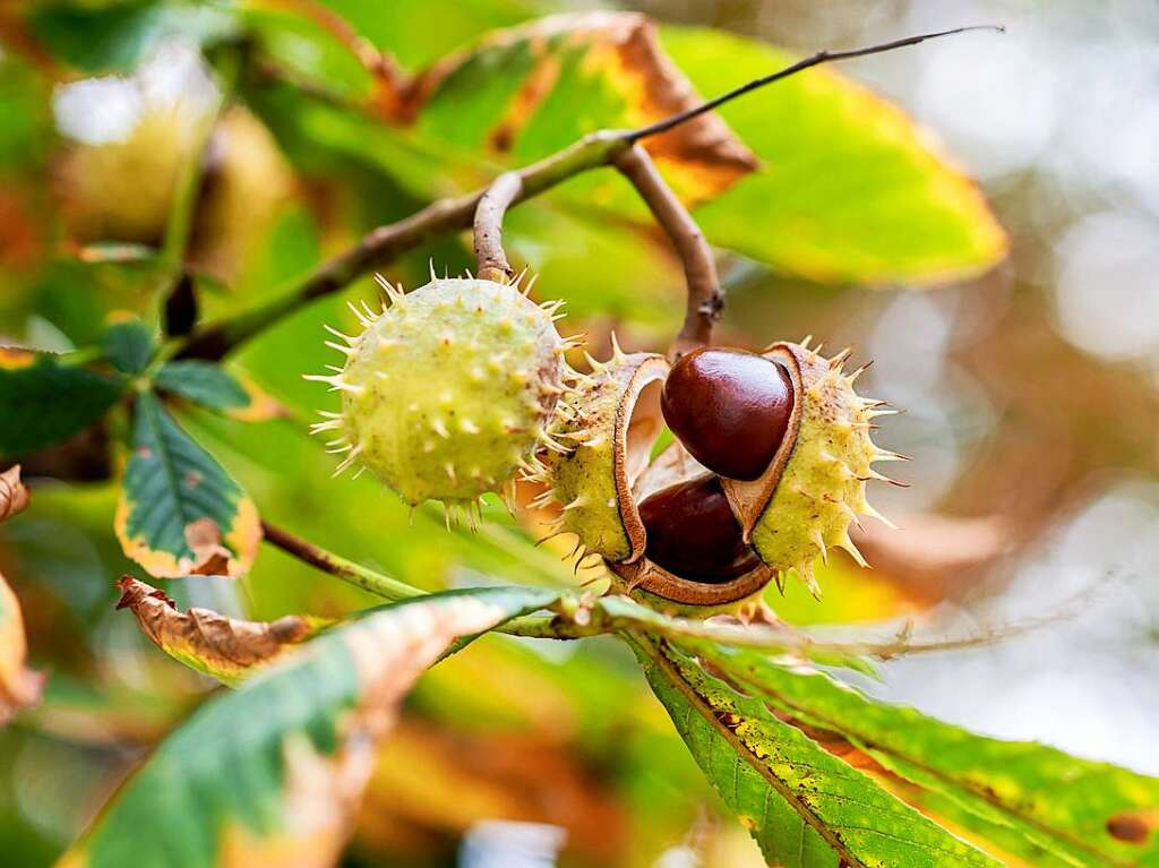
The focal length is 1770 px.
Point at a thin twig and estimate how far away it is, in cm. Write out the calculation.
Location: (463, 211)
Edge pixels: (185, 344), (990, 26)
Size in the image = √((990 - 185)² + (344 - 26)²) = 866 px
Physical size ≈ 18.9 cm
Distance = focal length × physical size / size in the image = 1770 × 18.9 / 866 = 38.6 cm
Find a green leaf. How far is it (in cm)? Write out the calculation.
Location: (792, 129)
Edge pixels: (445, 59), (1002, 235)
Size in the image = √((1002 - 445)² + (235 - 59)²) = 584 px
Physical size ≈ 15.5 cm
Distance = focal length × physical size / size in the image = 1770 × 15.5 / 584 = 47.0 cm
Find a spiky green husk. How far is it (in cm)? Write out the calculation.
Location: (449, 389)
Edge pixels: (341, 469), (554, 308)
Size in the image = √((554 - 341)² + (469 - 308)²) = 267 px
Physical size ≈ 5.0 cm
Distance = focal length × physical size / size in the image = 1770 × 5.0 / 267 = 33.1 cm
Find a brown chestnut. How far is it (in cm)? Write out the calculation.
Location: (728, 409)
Edge pixels: (683, 357), (772, 460)
Size in the image = √((772 - 683)² + (460 - 357)²) = 136 px
Physical size ≈ 2.8 cm
Distance = focal length × physical size / size in the image = 1770 × 2.8 / 136 = 36.4 cm
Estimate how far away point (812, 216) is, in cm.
47.9
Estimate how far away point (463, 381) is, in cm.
32.9
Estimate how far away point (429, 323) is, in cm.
33.3
